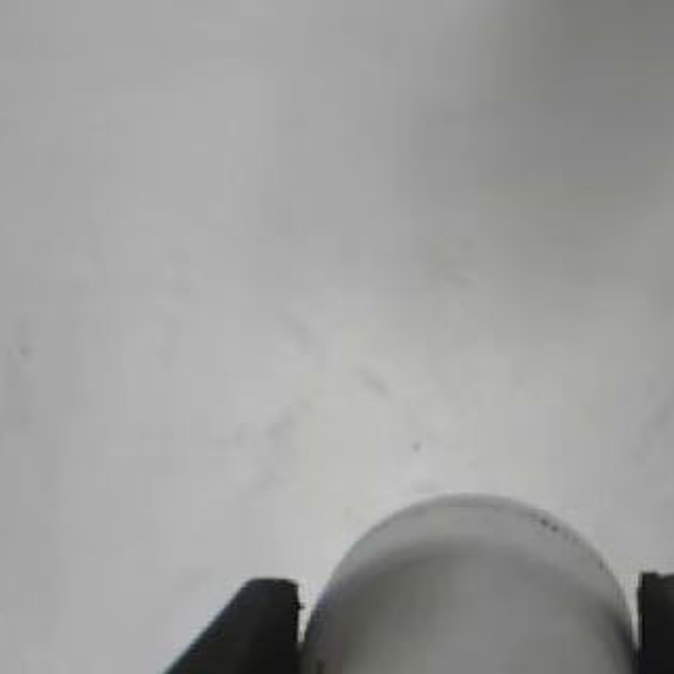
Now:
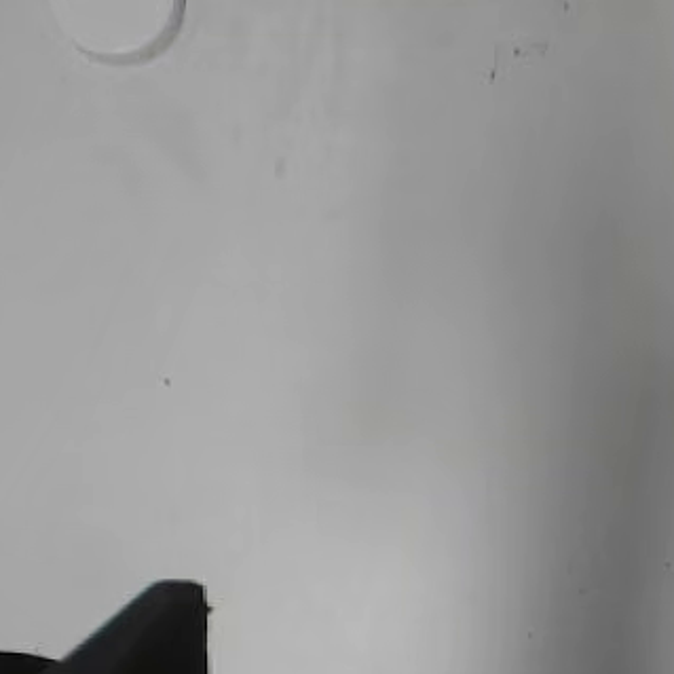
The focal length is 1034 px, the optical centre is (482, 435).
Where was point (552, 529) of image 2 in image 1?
out of view
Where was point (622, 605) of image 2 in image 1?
out of view
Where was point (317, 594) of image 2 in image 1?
out of view
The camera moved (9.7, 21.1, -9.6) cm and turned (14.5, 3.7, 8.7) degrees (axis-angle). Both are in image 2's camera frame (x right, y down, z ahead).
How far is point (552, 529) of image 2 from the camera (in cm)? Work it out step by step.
In image 1: out of view, so can't triangulate
Depth by eye ≈ 33.5 cm
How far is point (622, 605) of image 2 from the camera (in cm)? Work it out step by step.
In image 1: out of view, so can't triangulate
Depth by eye ≈ 33.7 cm
